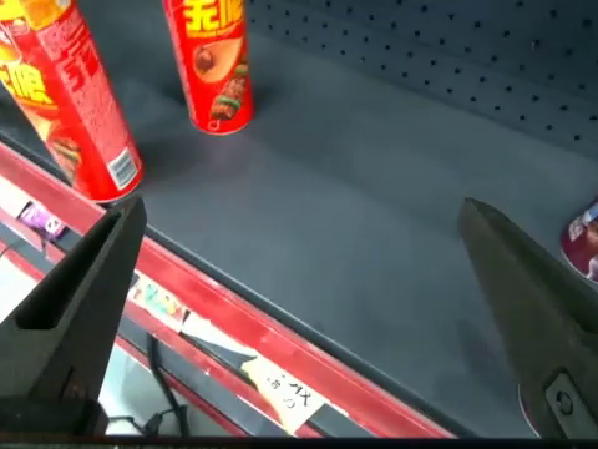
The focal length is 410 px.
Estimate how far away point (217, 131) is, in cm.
40.1
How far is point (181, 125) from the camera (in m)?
0.415
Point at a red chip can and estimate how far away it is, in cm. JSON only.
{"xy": [30, 33], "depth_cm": 22.1}
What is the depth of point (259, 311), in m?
0.306
